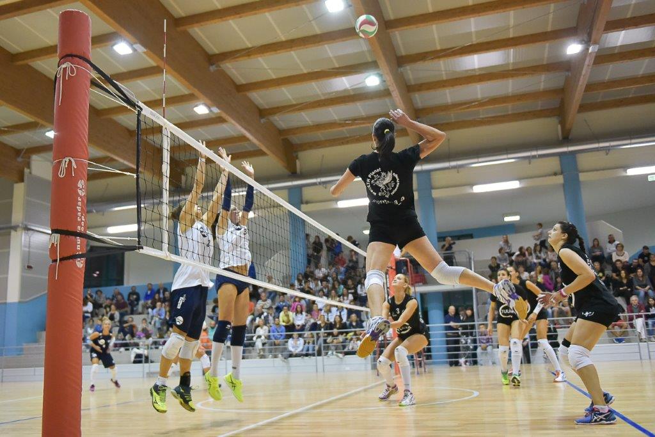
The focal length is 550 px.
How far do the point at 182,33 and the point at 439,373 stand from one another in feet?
35.3

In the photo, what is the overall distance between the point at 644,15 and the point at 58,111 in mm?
14651

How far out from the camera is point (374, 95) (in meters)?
17.4

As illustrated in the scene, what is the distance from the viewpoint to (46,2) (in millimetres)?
11625

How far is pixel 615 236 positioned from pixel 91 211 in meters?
22.3

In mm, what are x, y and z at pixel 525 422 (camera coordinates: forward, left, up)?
(4906, -1777, -1831)

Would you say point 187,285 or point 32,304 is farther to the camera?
point 32,304

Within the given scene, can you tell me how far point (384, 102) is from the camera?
18.3 m

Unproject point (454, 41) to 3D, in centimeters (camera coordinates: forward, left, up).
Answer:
(1488, -345, 480)

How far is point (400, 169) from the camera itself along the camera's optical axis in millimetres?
4609

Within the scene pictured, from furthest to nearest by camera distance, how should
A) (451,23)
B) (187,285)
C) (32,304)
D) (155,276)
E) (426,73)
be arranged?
(155,276)
(32,304)
(426,73)
(451,23)
(187,285)

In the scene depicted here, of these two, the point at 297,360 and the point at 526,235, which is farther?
the point at 526,235

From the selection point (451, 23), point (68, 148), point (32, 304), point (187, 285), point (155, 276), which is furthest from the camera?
point (155, 276)

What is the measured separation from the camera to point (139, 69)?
1525 cm

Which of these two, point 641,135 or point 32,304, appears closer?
point 641,135

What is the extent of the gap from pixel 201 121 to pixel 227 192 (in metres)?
12.5

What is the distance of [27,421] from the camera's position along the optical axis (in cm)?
673

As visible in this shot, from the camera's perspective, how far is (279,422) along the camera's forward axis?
5.71 meters

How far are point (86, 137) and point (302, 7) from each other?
10.0m

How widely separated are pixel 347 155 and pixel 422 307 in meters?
9.40

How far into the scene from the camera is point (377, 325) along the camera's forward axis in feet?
13.8

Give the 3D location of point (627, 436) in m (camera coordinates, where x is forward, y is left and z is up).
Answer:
(4.03, -2.21, -1.61)

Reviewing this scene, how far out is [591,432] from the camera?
13.9 ft
